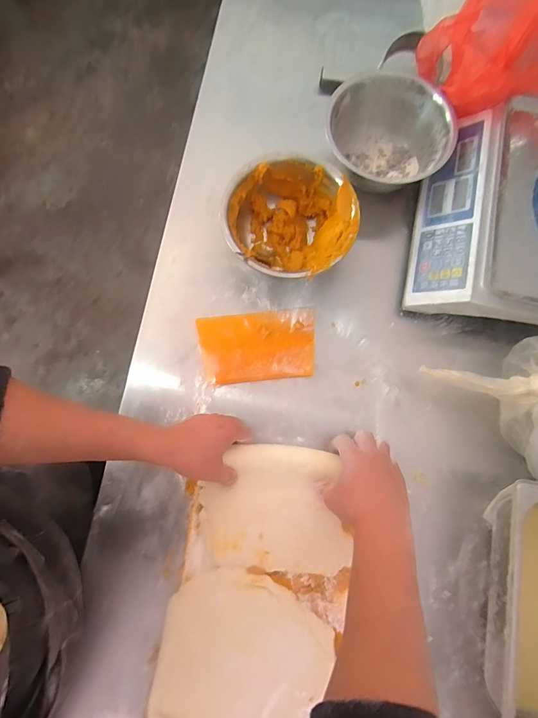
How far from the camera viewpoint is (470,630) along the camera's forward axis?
539 mm

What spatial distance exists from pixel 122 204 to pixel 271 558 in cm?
161.5

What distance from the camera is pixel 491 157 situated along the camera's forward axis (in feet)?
1.921

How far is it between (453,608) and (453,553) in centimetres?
7.7

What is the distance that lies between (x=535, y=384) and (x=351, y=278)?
306 millimetres

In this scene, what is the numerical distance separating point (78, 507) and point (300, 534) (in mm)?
396

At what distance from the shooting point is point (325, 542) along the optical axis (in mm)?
527

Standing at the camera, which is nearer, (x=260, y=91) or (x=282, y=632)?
(x=282, y=632)

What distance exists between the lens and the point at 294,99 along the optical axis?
71.2 cm

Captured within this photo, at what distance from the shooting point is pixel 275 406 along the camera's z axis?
1.971 ft

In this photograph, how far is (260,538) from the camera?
1.747 feet

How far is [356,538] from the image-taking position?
401mm

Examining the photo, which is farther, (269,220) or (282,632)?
(269,220)

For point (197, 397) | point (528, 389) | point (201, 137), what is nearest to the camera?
point (528, 389)

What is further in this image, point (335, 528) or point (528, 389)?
point (335, 528)

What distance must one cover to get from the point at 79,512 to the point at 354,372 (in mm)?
528

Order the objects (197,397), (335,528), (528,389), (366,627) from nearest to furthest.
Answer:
(366,627)
(528,389)
(335,528)
(197,397)

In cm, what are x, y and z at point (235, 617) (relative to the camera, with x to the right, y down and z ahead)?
(-4.6, 35.4, 51.6)

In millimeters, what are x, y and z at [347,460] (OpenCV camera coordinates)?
(104, 134, 501)

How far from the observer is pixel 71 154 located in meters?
1.627

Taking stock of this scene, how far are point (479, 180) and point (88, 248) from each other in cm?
149.9

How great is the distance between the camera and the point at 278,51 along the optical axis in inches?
29.28

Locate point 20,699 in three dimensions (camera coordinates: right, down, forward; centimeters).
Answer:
(-23.0, 31.5, 34.9)
